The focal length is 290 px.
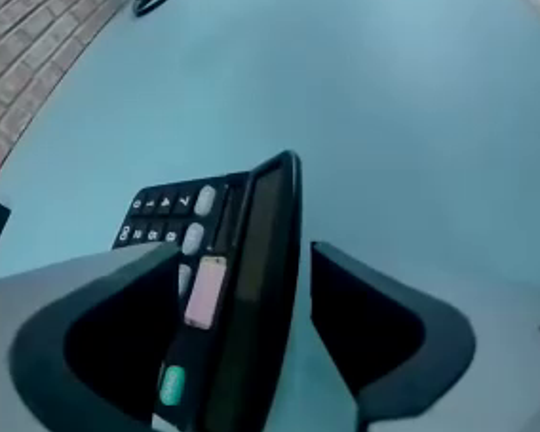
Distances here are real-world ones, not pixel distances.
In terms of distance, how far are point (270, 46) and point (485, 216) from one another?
0.218m

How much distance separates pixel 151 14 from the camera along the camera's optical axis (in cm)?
47.2

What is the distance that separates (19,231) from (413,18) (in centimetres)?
46.1

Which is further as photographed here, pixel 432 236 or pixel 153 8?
pixel 153 8

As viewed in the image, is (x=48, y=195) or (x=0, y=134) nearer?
(x=48, y=195)

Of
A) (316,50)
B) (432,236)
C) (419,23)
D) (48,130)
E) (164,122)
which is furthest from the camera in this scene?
(48,130)

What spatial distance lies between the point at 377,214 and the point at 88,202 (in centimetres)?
24.5

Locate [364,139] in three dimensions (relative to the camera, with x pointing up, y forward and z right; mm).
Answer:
(41, 158, 55)

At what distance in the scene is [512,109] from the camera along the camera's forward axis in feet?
0.404

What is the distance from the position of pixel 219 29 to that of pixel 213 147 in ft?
0.645

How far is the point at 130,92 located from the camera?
12.51 inches

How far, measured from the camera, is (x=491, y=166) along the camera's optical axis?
4.80 inches

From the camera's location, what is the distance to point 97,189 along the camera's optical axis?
249mm

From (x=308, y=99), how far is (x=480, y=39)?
0.127 meters

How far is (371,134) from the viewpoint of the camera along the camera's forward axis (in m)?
0.157

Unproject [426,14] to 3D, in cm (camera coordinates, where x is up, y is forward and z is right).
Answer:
(14.3, 16.9, 12.8)

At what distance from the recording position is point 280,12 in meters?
0.253

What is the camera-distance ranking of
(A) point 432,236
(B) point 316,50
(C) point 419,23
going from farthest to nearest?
(B) point 316,50 > (C) point 419,23 > (A) point 432,236

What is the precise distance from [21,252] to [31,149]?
0.813 feet

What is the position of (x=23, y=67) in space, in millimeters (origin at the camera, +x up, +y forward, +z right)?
(283, 448, -558)

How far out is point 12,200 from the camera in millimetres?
335

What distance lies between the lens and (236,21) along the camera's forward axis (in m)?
0.283
